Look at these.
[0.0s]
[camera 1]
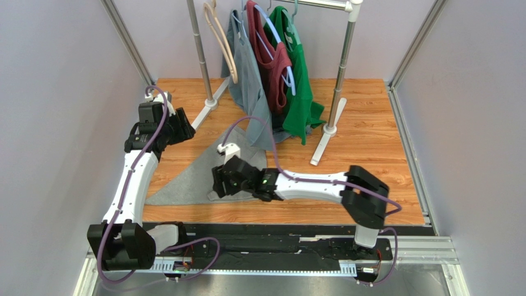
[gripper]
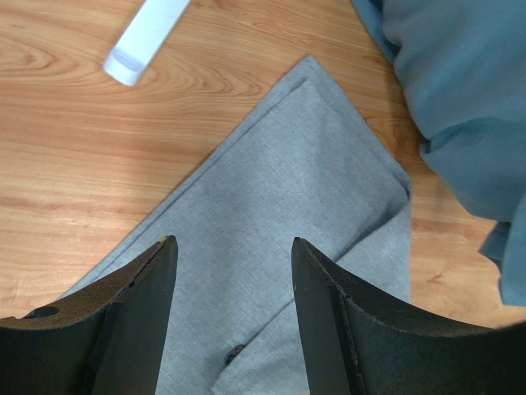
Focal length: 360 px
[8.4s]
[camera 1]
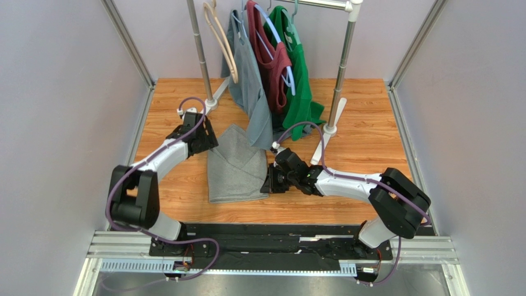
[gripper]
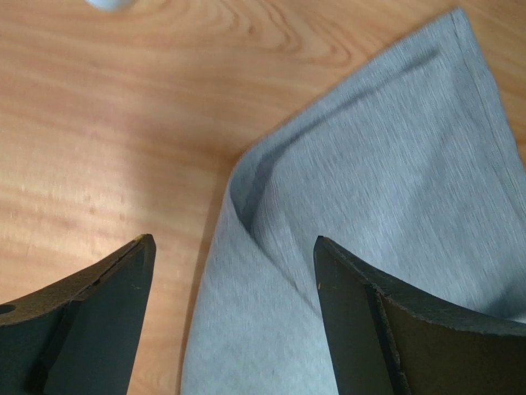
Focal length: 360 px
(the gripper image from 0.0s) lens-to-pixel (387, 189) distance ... 41 centimeters
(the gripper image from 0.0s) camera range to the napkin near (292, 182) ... 37 centimeters
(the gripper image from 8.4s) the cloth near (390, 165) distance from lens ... 22 centimeters
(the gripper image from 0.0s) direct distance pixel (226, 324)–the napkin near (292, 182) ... 16 centimeters
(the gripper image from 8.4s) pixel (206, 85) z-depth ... 19 centimeters
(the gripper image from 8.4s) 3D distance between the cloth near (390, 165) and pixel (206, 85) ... 12 centimeters
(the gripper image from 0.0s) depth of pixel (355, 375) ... 7 centimeters
